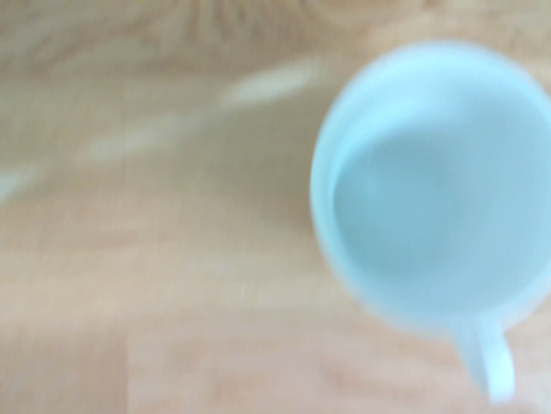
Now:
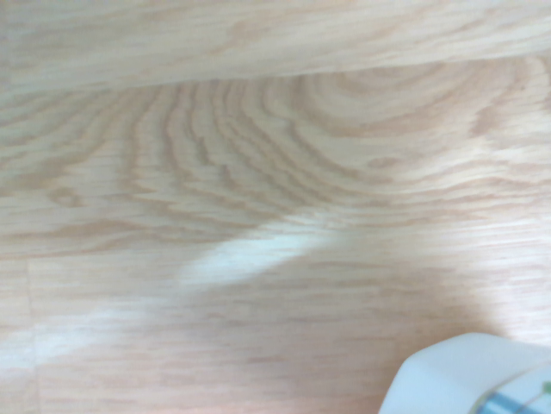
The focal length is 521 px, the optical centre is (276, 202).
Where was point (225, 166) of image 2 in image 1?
[256, 22]
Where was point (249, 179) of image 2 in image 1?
[272, 32]
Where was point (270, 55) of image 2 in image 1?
out of view
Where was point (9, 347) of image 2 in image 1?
[109, 139]
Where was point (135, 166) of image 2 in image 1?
[196, 21]
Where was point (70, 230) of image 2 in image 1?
[152, 63]
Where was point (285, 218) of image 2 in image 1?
[295, 59]
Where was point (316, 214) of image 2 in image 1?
[317, 57]
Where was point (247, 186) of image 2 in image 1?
[270, 37]
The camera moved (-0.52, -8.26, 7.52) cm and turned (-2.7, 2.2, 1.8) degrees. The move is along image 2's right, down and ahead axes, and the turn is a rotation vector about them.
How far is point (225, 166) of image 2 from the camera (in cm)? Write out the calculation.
Match in image 1: (256, 22)
Lens distortion: small
With the camera's turn undone = (256, 22) rotated by (2.7, -2.2, -1.8) degrees = (229, -5)
Parallax in y = -5 - 166 = -171 px
Pixels from centre = -5 - 202 = -207 px
Depth = (focal length × move down - pixels from centre × move ahead) / parallax = (521 × (-8.26) - (-207) × 7.52) / (-171) = (-4303.46 - (-1556.64)) / (-171) = -2746.82 / (-171) = 16.1 cm
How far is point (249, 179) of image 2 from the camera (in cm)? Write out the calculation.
Match in image 1: (272, 32)
Lens distortion: small
With the camera's turn undone = (272, 32) rotated by (2.7, -2.2, -1.8) degrees = (246, 5)
Parallax in y = 5 - 179 = -174 px
Pixels from centre = 5 - 202 = -197 px
Depth = (focal length × move down - pixels from centre × move ahead) / parallax = (521 × (-8.26) - (-197) × 7.52) / (-174) = (-4303.46 - (-1481.44)) / (-174) = -2822.02 / (-174) = 16.2 cm
